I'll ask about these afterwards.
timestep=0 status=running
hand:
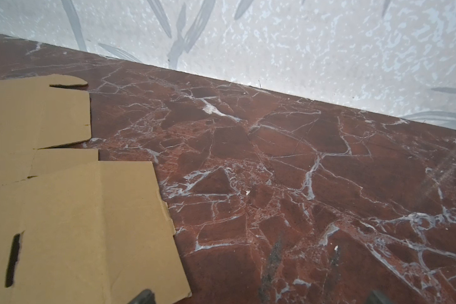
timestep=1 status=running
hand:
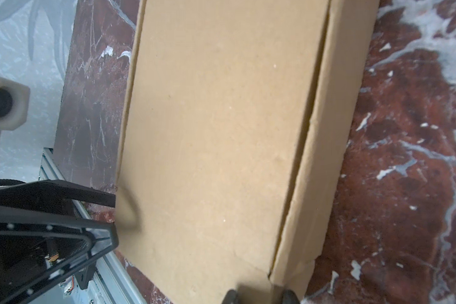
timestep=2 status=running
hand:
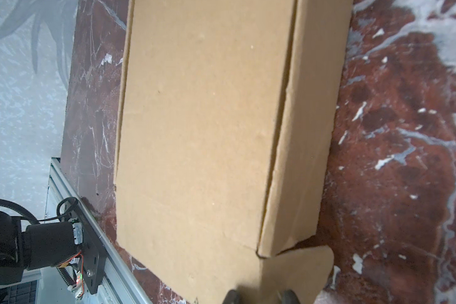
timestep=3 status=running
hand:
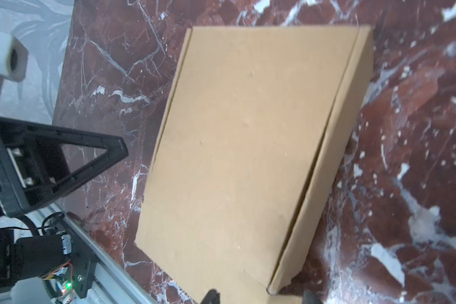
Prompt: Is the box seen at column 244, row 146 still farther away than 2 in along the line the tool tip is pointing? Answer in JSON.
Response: {"estimate": true}

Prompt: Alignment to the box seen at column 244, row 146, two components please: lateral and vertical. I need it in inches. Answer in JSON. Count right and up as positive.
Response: {"right_in": -0.3, "up_in": 1.6}

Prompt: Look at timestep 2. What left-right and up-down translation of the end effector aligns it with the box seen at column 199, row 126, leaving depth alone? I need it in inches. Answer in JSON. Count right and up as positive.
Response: {"right_in": -1.1, "up_in": 2.4}

